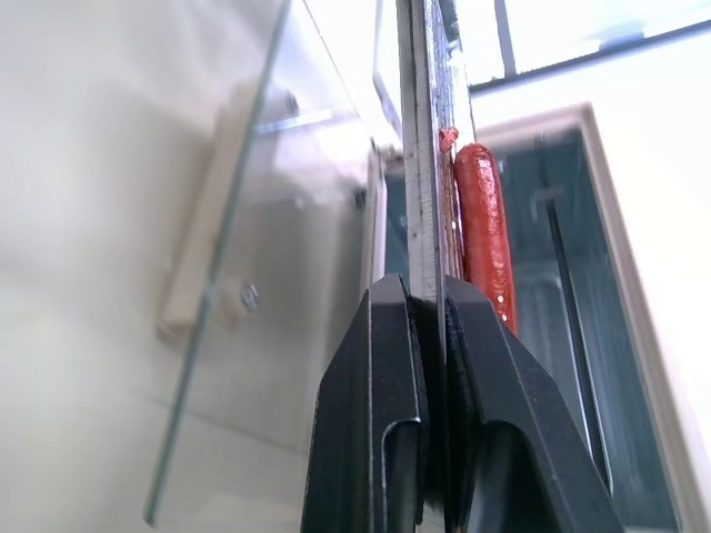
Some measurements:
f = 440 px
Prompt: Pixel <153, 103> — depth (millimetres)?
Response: Close to 199 mm.

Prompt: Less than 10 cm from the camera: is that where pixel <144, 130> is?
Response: no

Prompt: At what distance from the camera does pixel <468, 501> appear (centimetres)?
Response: I'd estimate 6 cm.

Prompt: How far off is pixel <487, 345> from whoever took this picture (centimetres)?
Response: Pixel <487, 345> sits about 7 cm away.

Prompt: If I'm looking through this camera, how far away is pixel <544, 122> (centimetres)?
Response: Roughly 27 cm.

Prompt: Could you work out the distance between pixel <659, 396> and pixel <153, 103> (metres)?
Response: roughly 0.25 m

